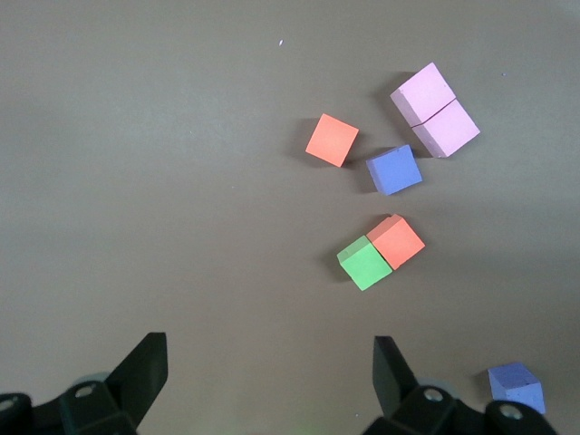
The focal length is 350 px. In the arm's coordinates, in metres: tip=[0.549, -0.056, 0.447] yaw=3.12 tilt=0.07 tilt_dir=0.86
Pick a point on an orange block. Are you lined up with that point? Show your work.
Orange block: at (333, 138)
Going straight down, the gripper lands at: (298, 220)
Error right in the image ≈ 0.057 m
Error up in the image ≈ 0.133 m
Image right, in the arm's axes = (cos(yaw), sin(yaw)) = (cos(3.12), sin(3.12)) = (-1.000, 0.022)
Image up, in the arm's axes = (-sin(yaw), cos(yaw)) = (-0.022, -1.000)
Move = error right × image right + error up × image up = 0.057 × (-1.000, 0.022) + 0.133 × (-0.022, -1.000) = (-0.060, -0.132) m
Target = tip + move = (0.549, -0.056) + (-0.060, -0.132) = (0.489, -0.188) m
Distance to move = √((-0.060)² + (-0.132)²) = 0.145 m
Lined up (within 0.02 m)? 0.145 ≥ 0.02, so no
